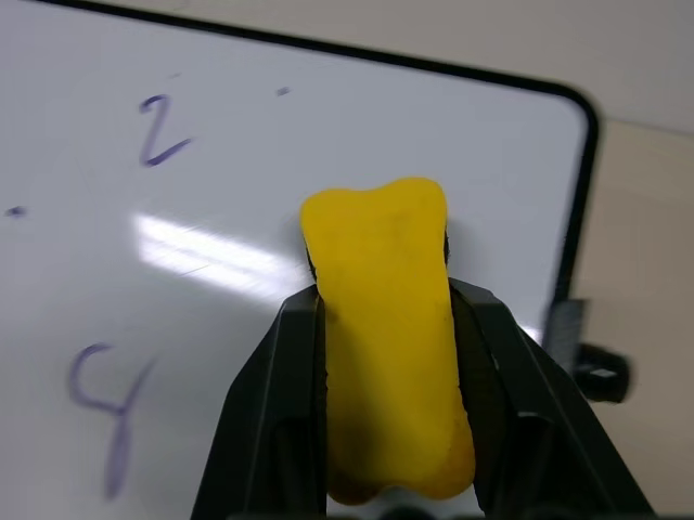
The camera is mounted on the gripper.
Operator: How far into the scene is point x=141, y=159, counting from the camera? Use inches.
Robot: about 5.2 inches
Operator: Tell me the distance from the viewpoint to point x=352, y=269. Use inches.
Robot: about 3.8 inches
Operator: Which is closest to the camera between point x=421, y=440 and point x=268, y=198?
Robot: point x=421, y=440
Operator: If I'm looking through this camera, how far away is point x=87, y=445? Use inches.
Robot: about 4.2 inches
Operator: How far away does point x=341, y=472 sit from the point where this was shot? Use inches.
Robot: about 3.3 inches
